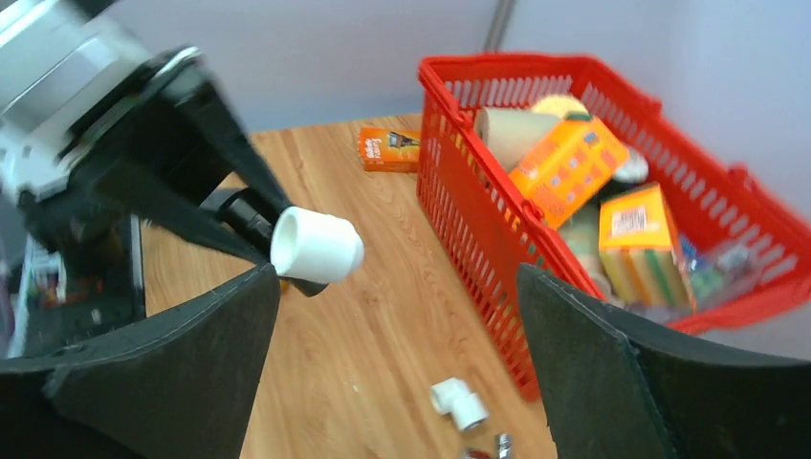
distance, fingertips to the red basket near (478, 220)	0.373 metres
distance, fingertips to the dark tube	0.131 metres
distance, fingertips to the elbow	0.056 metres
